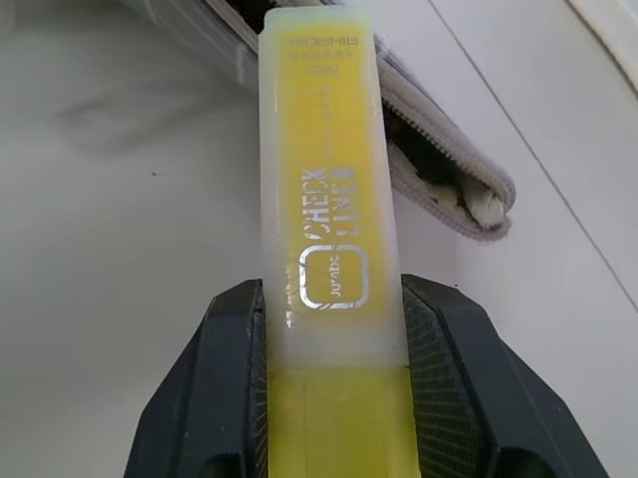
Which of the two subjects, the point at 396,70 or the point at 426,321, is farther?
the point at 396,70

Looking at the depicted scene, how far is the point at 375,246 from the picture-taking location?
3.66 inches

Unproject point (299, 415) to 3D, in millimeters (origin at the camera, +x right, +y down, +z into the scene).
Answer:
(-3, 28, 82)

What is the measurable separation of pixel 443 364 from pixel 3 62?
183 millimetres

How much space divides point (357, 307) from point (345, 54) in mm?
54

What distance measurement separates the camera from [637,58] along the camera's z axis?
0.31 meters

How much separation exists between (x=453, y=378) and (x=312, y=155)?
1.99 inches

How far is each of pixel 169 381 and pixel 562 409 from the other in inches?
1.93

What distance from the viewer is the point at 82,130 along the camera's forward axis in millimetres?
177

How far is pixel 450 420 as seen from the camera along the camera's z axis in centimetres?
6.6

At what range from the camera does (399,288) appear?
92 millimetres

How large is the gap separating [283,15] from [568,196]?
20.3 cm

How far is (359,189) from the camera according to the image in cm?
9.7

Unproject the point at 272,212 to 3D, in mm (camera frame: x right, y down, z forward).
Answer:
(-8, -5, 95)

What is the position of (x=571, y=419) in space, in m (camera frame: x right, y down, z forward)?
(0.030, 0.022, 0.063)

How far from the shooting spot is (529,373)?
6.7 centimetres

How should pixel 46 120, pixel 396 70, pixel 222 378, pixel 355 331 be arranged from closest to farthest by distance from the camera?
1. pixel 222 378
2. pixel 355 331
3. pixel 396 70
4. pixel 46 120

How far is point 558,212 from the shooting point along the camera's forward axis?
0.846 feet

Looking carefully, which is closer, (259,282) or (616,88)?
(259,282)

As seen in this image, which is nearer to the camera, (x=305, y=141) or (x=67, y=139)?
(x=305, y=141)

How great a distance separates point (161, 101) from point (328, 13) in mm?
98

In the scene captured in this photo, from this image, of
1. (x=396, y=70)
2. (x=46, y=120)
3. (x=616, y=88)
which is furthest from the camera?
(x=616, y=88)

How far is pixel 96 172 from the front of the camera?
17.3cm
